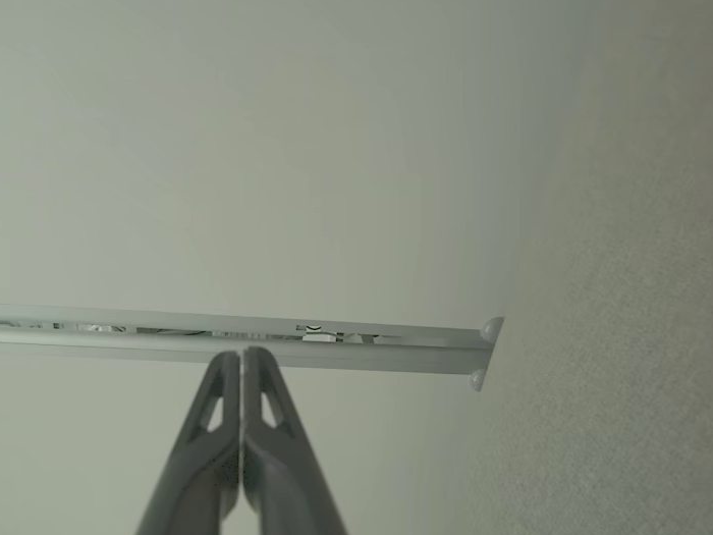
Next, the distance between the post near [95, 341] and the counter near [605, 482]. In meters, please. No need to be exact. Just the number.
0.64

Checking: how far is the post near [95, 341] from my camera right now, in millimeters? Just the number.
663

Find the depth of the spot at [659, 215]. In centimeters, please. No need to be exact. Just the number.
26

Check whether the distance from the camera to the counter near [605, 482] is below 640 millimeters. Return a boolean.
True

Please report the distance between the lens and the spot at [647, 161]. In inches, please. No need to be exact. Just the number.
11

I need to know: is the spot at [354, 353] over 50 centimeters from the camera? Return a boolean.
True

